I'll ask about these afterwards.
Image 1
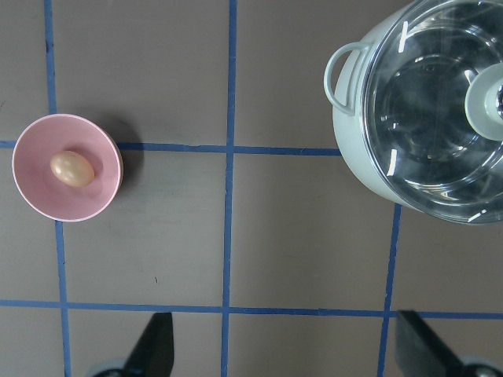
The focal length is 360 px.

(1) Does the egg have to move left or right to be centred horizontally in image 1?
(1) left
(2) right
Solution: (2) right
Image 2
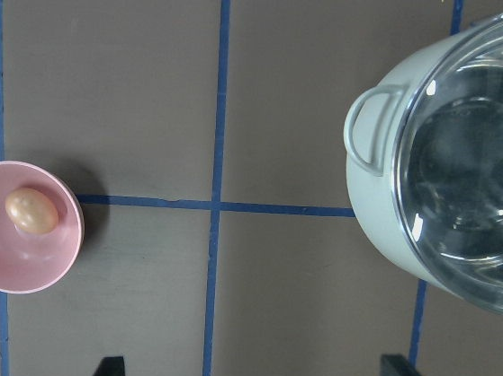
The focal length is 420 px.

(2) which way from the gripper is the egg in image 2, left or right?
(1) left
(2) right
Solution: (1) left
